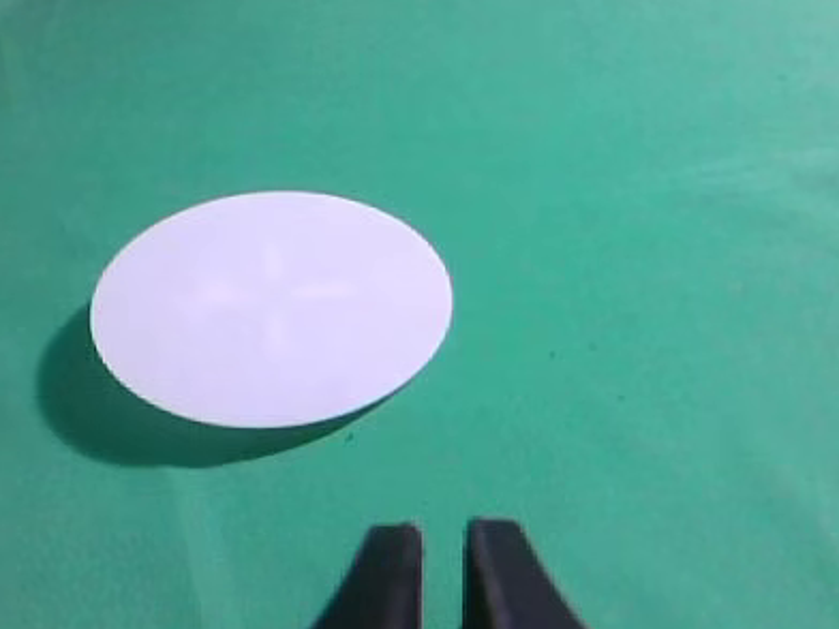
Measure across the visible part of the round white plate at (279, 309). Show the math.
Actual size ≈ 11.8 cm
Edges: (90, 309), (450, 309)
Size in the image = 450 - 90 = 360 px
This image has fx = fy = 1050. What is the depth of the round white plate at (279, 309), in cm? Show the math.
Depth = focal length * actual size / size in the image = 1050 * 11.8 / 360 = 34.4 cm
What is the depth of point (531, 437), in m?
0.300
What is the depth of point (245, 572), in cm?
27.6
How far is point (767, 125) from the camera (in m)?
0.410
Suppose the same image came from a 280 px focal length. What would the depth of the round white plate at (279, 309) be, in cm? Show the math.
Depth = focal length * actual size / size in the image = 280 * 11.8 / 360 = 9.2 cm
